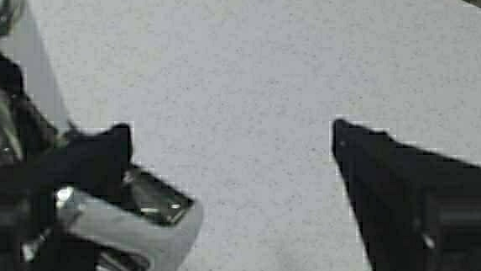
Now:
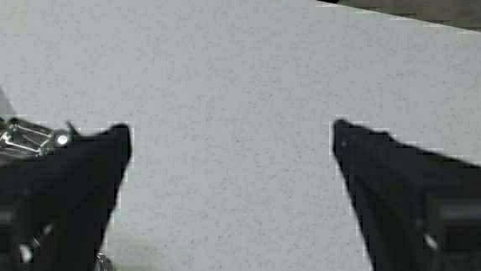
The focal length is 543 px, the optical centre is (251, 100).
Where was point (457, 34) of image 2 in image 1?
out of view
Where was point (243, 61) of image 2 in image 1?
[327, 48]
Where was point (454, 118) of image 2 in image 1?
out of view
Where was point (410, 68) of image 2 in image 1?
out of view
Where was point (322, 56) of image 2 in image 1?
[423, 62]
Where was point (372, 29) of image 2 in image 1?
out of view
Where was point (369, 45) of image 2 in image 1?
out of view
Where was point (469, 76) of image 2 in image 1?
out of view
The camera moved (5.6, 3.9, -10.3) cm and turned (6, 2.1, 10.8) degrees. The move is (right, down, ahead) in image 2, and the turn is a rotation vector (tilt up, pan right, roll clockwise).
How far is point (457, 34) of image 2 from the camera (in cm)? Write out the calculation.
In image 1: out of view, so can't triangulate
Depth ≈ 62.4 cm
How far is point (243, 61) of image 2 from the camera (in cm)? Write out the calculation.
In image 1: (327, 48)
Lens distortion: small
With the camera's turn undone = (327, 48) rotated by (-6, -2.1, -10.8) degrees = (301, 93)
Disparity in x = 301 - 243 = 58 px
Pixels from centre = 301 - 251 = 50 px
Depth = (focal length × move right - pixels from centre × move ahead) / disparity = (543 × 5.6 - 50 × (-10.3)) / 58 = (3040.8 - (-515)) / 58 = 3555.8 / 58 = 61.3 cm
